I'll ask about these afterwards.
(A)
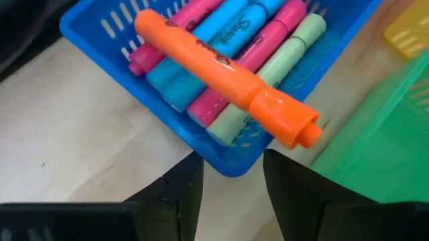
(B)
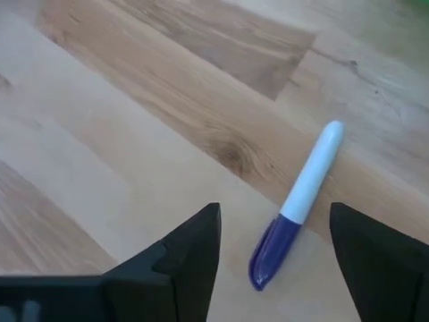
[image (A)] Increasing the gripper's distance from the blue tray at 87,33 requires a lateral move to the right.
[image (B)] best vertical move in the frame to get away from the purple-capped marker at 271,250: up
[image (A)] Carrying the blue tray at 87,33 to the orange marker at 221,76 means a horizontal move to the right in the frame.
